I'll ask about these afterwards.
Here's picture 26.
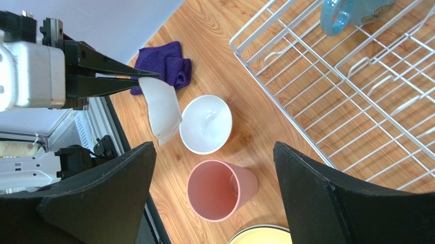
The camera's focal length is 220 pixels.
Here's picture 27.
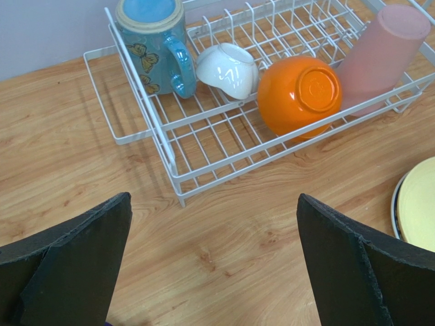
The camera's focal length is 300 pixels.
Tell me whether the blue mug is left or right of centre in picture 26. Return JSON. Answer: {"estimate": "right"}
